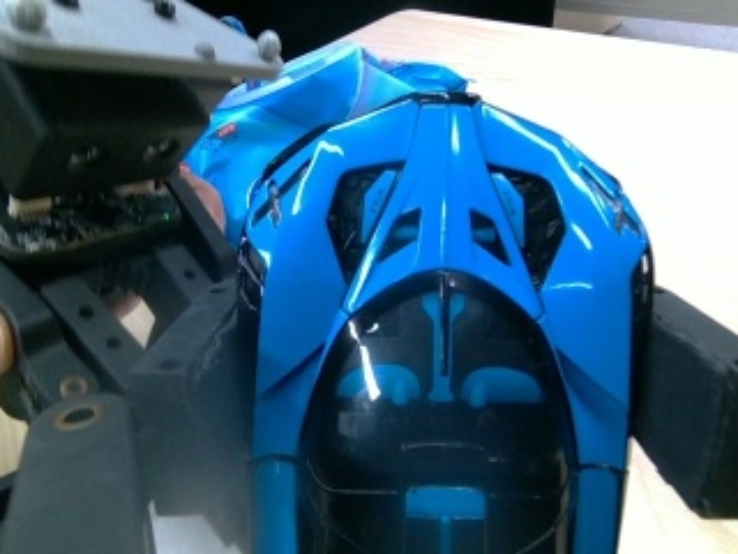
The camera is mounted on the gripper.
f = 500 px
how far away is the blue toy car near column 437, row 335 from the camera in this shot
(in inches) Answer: about 2.8 in
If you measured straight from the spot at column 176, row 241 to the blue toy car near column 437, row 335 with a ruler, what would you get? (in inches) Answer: about 4.1 in
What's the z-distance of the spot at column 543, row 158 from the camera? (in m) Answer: about 0.073 m
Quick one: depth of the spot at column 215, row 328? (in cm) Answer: about 7.1 cm
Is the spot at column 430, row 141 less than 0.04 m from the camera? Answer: no
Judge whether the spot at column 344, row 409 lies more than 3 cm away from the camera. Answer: yes
